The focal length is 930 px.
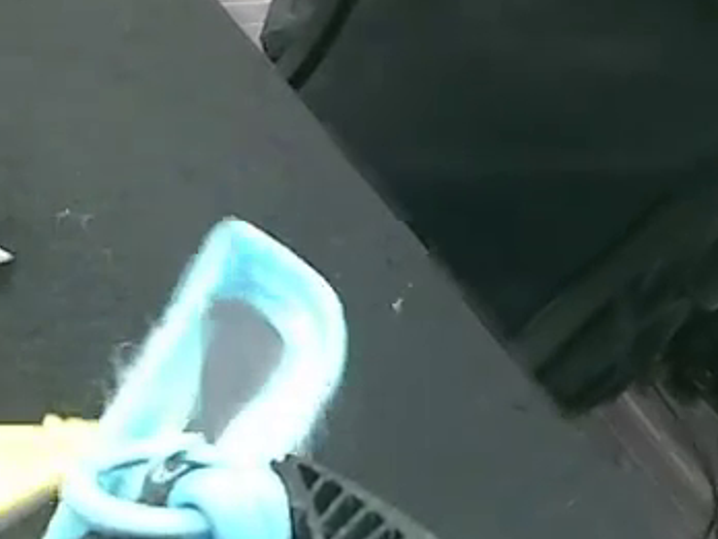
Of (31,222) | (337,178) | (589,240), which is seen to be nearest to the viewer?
(31,222)

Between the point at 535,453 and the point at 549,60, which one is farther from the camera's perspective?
the point at 549,60

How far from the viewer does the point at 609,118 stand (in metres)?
0.661

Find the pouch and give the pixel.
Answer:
[258,252]

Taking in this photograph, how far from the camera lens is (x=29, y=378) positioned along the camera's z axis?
402 millimetres

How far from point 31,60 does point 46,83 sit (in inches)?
0.68

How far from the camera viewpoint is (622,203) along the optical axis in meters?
0.690

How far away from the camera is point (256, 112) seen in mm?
574

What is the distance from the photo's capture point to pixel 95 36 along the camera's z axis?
551 millimetres

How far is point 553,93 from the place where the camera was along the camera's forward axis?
2.232ft

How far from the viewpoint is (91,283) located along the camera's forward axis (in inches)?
17.56

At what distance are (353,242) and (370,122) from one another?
261 mm

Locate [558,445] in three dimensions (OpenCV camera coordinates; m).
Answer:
(0.110, 0.097, 0.517)

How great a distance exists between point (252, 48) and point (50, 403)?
0.297 m

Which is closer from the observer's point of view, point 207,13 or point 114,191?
point 114,191

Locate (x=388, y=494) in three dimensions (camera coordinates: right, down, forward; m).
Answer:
(0.015, 0.109, 0.449)

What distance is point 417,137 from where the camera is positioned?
758 millimetres

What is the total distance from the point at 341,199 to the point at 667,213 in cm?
25.5
